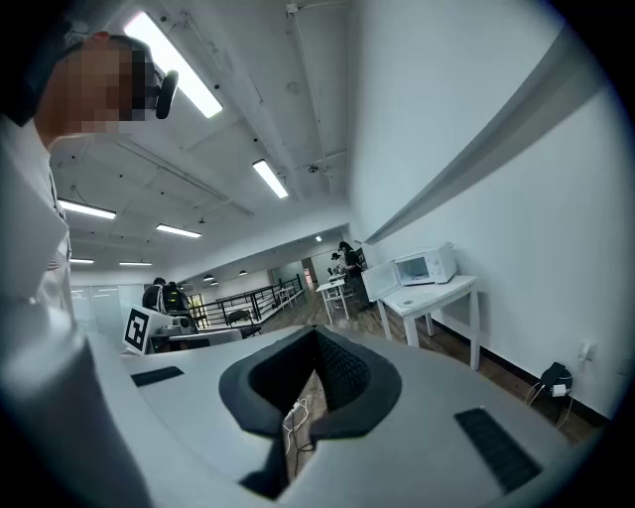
Camera distance of the point at (404, 231)?
approximately 6.1 ft
What's the camera's distance to the point at (271, 177)?
approximately 7.6 ft
please estimate depth for the point at (307, 318)
approximately 11.8 ft
Does the gap between the lens and the point at (238, 138) exceed 10 ft? Answer yes or no.
no
